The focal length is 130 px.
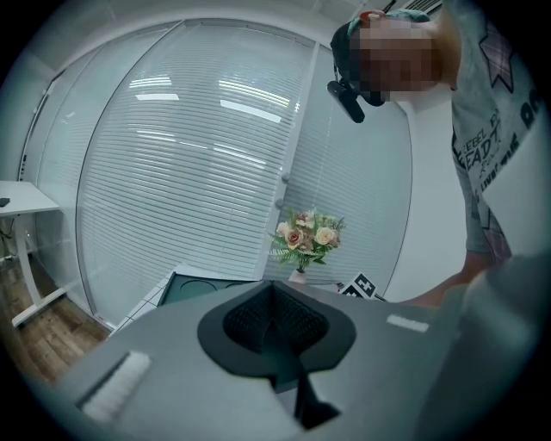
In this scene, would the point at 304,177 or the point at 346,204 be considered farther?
the point at 346,204

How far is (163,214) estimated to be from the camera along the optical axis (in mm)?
430

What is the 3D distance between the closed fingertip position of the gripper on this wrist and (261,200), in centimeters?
43.3

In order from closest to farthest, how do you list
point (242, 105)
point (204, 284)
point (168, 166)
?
point (204, 284) < point (168, 166) < point (242, 105)

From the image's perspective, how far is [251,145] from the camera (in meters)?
0.487

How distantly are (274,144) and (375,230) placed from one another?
771 mm

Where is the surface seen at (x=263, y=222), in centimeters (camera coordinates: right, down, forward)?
(-4.7, 1.7, 53.1)

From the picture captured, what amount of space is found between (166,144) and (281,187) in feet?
1.705

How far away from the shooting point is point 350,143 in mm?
598

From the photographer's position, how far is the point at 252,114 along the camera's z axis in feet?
1.545

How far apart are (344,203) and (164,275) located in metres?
0.921

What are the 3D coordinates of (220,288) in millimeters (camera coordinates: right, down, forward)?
(-133, 173, 287)

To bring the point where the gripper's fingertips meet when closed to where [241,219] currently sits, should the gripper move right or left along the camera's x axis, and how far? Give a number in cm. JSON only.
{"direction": "left", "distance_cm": 13.9}

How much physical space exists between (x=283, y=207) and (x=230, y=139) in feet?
1.165

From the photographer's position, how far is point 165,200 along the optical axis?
42.7 cm

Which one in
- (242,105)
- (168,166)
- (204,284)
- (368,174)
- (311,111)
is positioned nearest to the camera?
(204,284)

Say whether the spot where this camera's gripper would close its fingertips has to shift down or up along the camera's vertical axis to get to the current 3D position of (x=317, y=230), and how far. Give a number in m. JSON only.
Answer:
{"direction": "up", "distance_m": 0.026}

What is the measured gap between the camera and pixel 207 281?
0.962 ft

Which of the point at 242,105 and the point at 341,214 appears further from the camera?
the point at 341,214

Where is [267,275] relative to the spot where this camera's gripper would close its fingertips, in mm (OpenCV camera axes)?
(-40, 199, 441)

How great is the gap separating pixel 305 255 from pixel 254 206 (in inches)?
11.41

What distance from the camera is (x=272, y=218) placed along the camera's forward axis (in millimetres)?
520

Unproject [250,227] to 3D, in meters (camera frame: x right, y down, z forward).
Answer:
(-0.095, 0.038, 0.521)

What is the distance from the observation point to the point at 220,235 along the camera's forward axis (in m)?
0.496

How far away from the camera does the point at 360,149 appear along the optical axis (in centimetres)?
61.7

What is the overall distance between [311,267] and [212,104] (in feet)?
2.892
